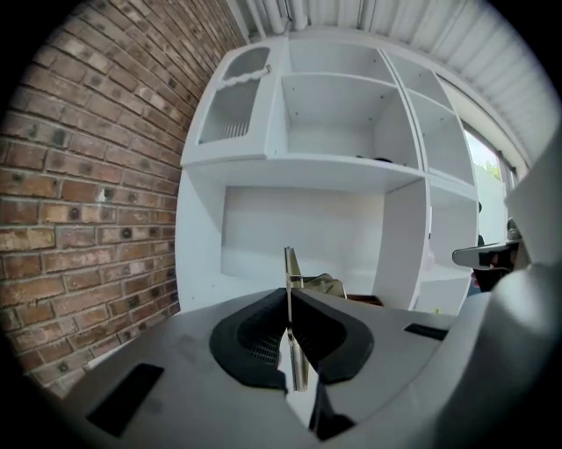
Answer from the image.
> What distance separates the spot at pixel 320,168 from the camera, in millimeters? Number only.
315
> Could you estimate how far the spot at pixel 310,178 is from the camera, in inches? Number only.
15.5
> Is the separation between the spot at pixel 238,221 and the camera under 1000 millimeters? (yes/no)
yes
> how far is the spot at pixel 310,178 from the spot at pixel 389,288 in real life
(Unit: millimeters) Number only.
435
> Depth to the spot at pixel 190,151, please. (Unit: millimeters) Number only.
322
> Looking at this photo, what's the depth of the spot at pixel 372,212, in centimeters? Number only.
54.7
